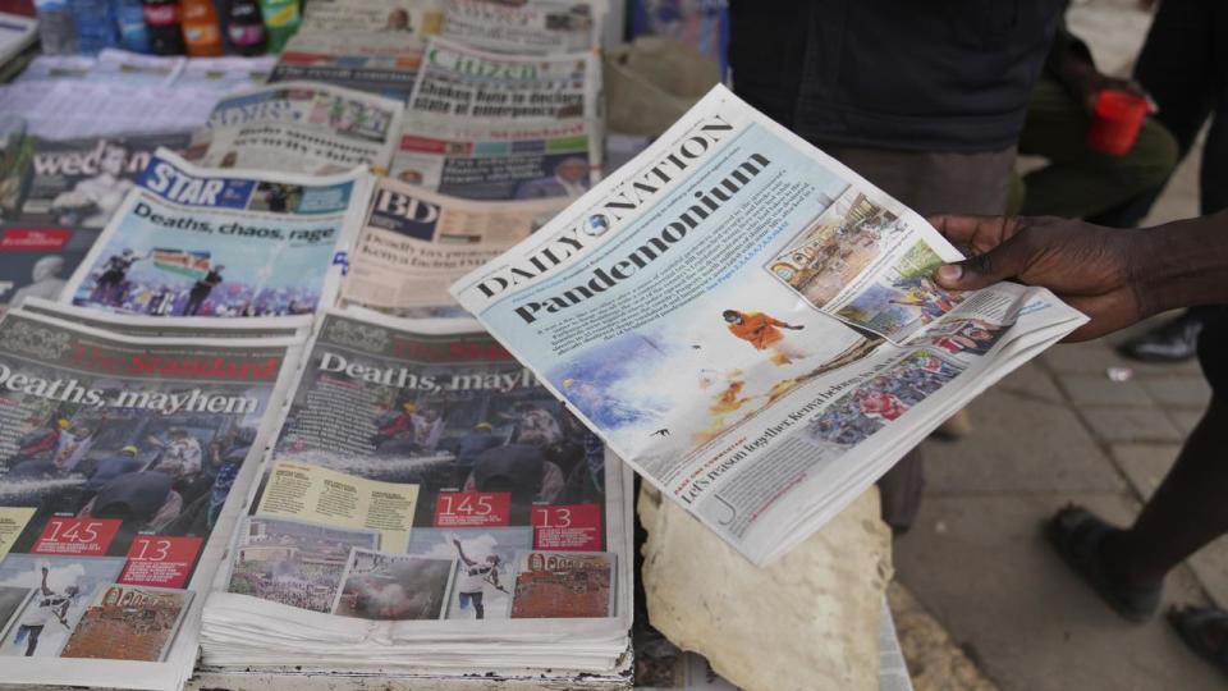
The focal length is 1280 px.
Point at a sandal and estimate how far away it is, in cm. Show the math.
Pixel: (1087, 563)
Edge pixels: (1057, 513), (1146, 619)
Apparent size = √((1146 − 1057)² + (619 − 513)²) = 138 px
Real size ≈ 21.0 cm
Depth = focal length × real size / apparent size = 1280 × 21.0 / 138 = 194.8 cm
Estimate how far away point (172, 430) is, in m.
1.440
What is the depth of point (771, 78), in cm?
151.5
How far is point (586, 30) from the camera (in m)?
2.238
